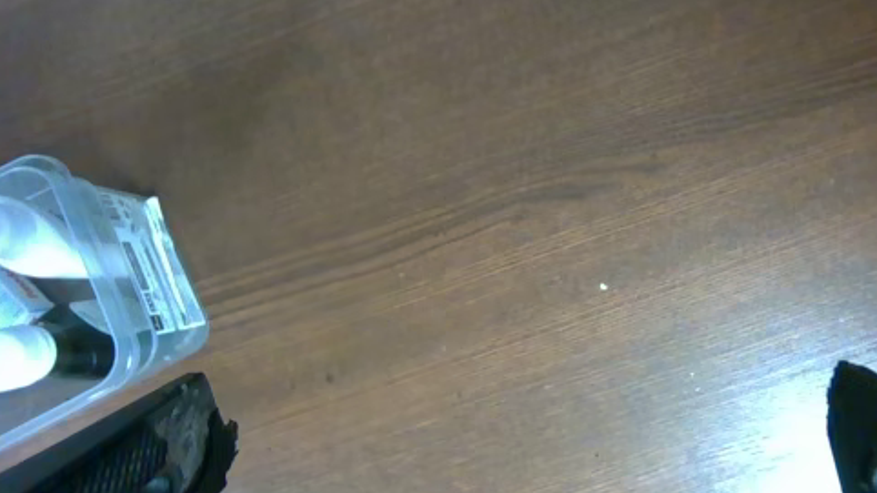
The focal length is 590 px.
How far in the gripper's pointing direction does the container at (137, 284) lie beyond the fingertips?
Approximately 21 centimetres.
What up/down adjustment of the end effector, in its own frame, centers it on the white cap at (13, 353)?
Go 12 centimetres down.
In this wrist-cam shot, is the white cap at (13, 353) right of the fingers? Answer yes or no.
No.
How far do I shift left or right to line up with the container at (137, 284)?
About 21 centimetres left, I think.
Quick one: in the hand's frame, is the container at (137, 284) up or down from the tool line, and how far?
It's 12 centimetres down.
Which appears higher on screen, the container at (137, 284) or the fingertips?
The container at (137, 284) is higher in the photo.
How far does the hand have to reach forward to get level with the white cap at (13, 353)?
Looks like 15 centimetres.
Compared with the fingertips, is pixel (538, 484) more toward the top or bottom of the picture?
Pixel (538, 484) is closer to the bottom edge than the fingertips.
